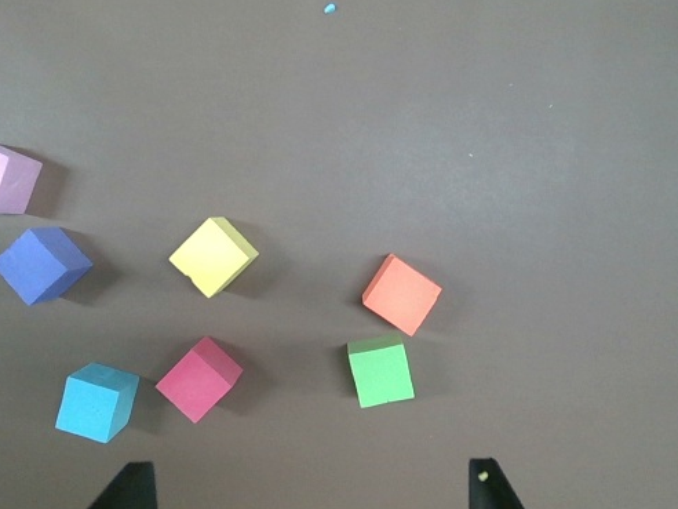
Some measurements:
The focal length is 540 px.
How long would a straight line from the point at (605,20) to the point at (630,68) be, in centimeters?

Best guess: 5.9 centimeters.

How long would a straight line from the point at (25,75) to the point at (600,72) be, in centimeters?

Best guess: 63.6 centimeters.

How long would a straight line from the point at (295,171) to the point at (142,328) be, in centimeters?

Best guess: 25.6 centimeters.

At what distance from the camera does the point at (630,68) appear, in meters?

About 0.578 meters.

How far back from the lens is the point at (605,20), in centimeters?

Depth: 57.6 centimeters.

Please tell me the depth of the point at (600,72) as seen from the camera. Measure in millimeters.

Roughly 580 millimeters from the viewpoint.

